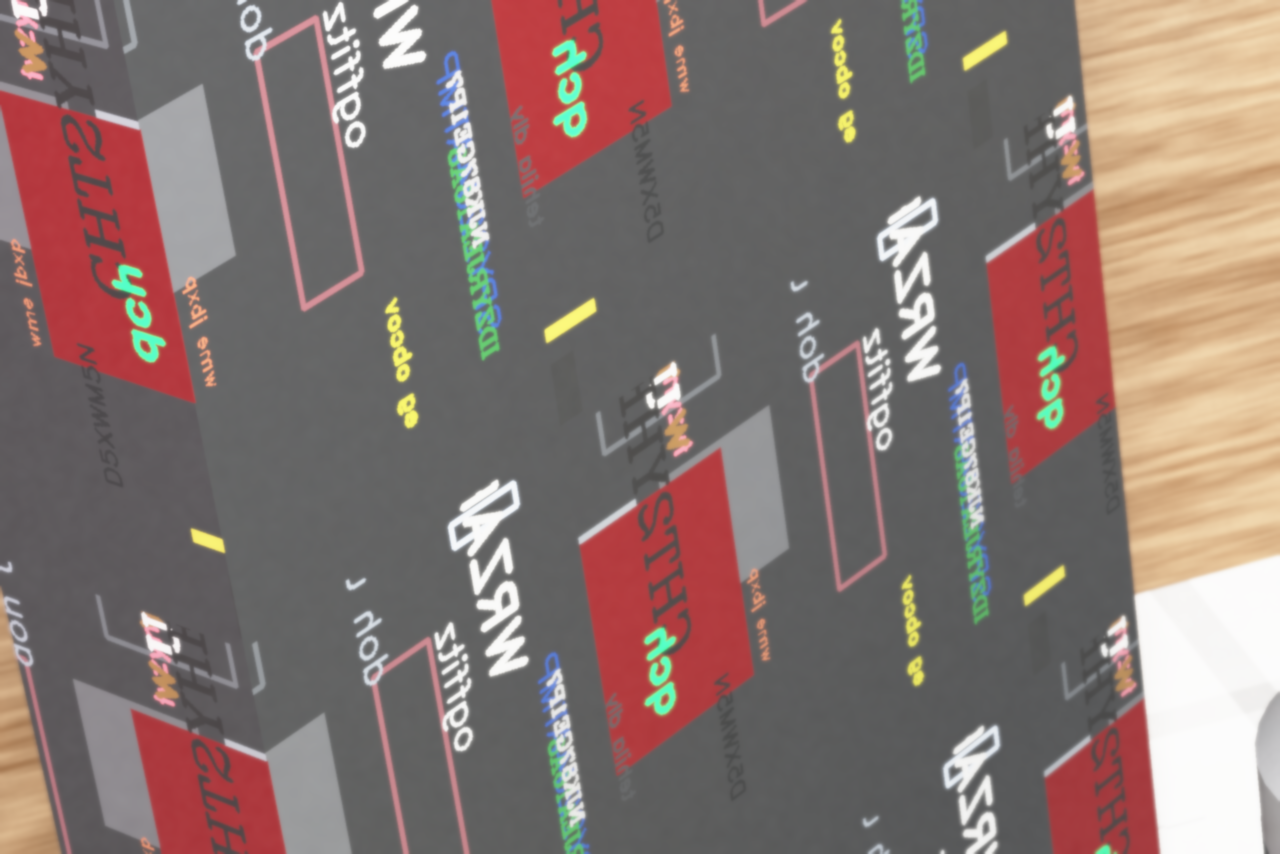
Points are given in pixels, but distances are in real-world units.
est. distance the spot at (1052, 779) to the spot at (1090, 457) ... 5.5 centimeters.
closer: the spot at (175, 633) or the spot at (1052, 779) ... The spot at (175, 633).
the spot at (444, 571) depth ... 71.4 centimeters.
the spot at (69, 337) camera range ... 68.1 centimeters.
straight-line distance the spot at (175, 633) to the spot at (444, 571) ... 4.1 centimeters.
